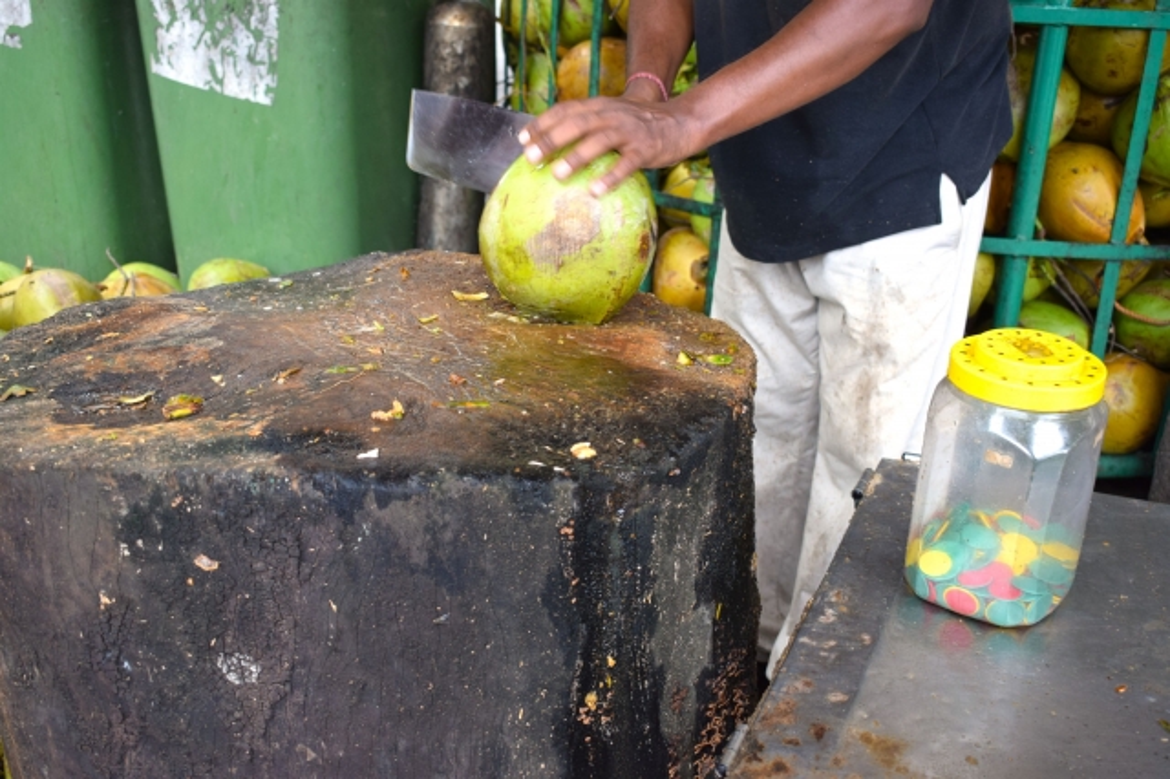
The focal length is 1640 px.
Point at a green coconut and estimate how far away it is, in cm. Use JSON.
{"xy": [567, 240], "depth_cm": 158.9}
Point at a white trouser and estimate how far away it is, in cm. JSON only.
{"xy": [840, 381], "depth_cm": 195.5}
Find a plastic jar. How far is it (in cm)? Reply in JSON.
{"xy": [1008, 478], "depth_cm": 123.1}
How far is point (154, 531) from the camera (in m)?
1.366
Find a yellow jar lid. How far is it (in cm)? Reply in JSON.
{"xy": [1028, 370], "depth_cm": 119.5}
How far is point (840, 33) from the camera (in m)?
1.563
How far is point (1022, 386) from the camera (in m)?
1.190
